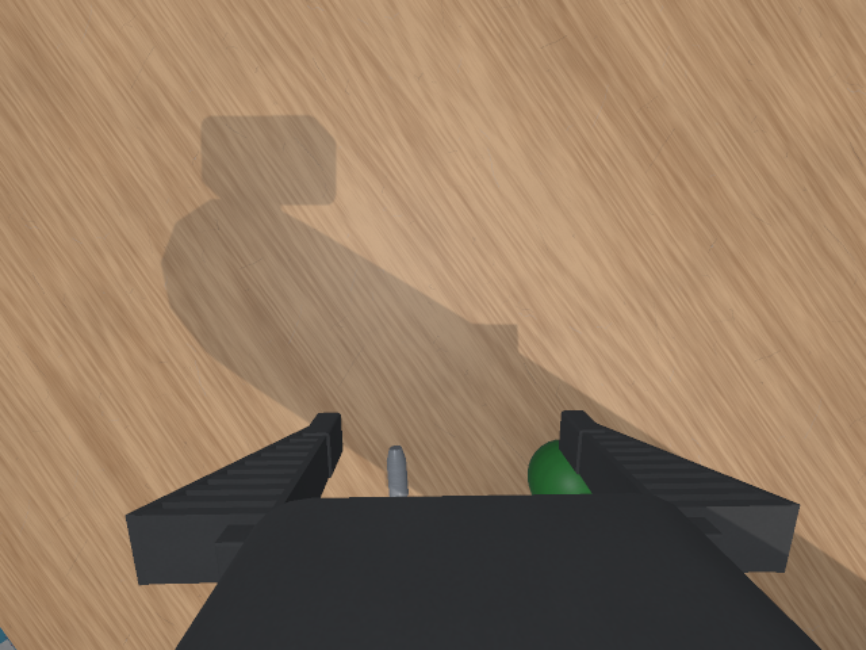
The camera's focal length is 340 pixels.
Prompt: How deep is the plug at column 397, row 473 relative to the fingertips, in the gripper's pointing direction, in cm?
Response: 4.4cm.

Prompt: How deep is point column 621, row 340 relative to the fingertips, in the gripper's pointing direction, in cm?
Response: 5.8cm.

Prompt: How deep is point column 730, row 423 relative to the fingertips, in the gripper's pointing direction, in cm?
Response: 4.7cm.

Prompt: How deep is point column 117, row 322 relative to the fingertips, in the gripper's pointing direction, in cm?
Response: 7.6cm.

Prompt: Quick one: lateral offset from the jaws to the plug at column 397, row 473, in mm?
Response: 26mm to the left.

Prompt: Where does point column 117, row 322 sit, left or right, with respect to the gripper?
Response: Left.

